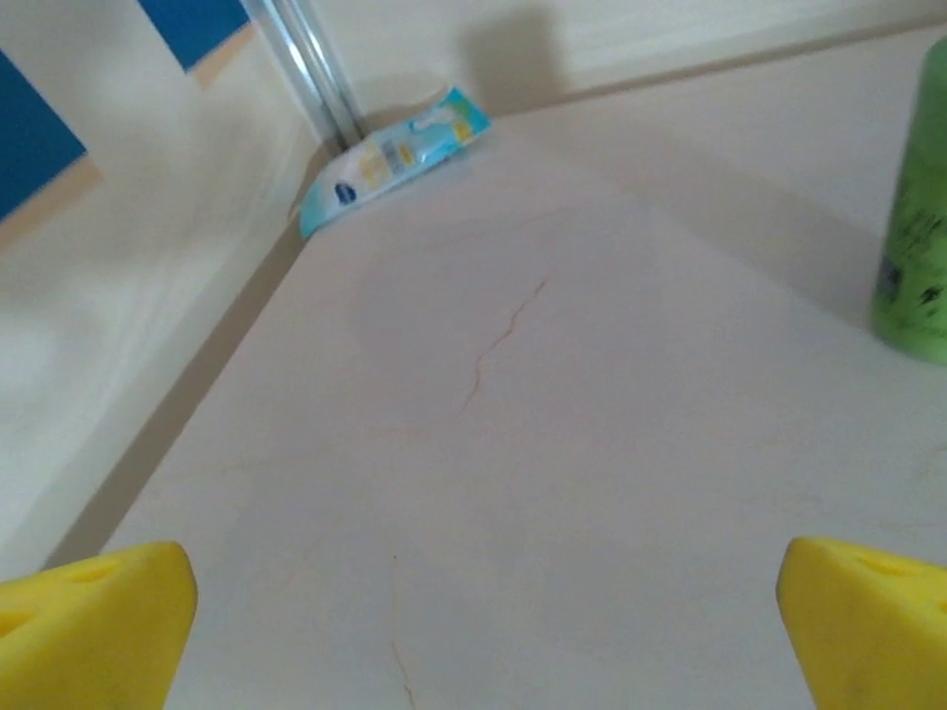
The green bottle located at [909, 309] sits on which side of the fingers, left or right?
right
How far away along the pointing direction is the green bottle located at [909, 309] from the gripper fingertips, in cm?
12.9
